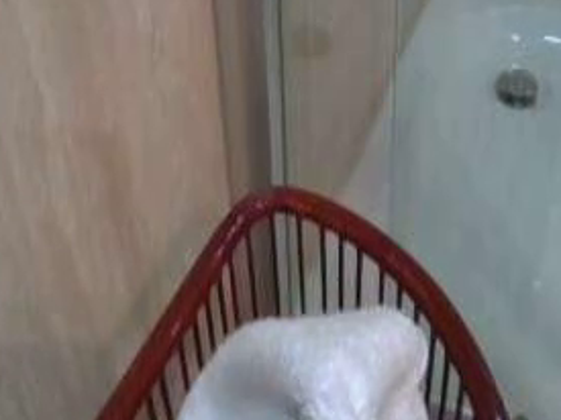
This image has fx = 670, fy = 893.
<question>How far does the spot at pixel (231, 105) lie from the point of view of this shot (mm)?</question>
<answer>about 517 mm</answer>
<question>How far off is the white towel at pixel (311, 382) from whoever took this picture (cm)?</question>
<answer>about 17.8 cm</answer>
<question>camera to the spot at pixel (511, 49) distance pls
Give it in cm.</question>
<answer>about 45.2 cm</answer>
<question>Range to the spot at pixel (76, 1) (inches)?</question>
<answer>about 14.3 in</answer>
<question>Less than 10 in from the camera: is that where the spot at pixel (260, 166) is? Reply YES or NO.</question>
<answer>NO</answer>
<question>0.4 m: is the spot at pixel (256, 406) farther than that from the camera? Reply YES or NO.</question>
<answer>NO</answer>
